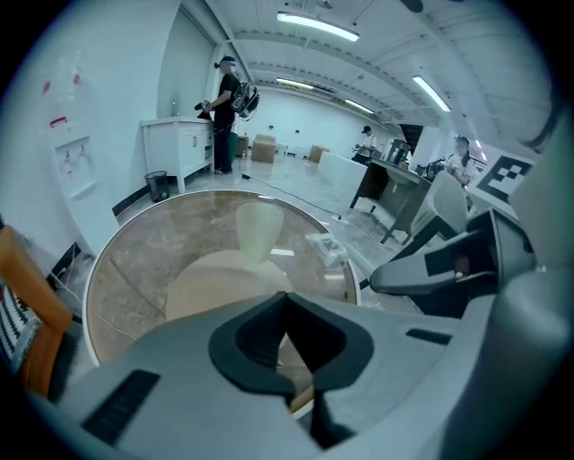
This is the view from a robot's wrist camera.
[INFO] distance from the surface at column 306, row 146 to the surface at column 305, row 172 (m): 3.01
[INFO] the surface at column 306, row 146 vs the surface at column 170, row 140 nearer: surface at column 170, row 140
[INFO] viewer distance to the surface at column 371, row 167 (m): 1.49
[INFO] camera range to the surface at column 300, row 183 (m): 2.30
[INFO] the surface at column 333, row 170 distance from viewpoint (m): 2.84
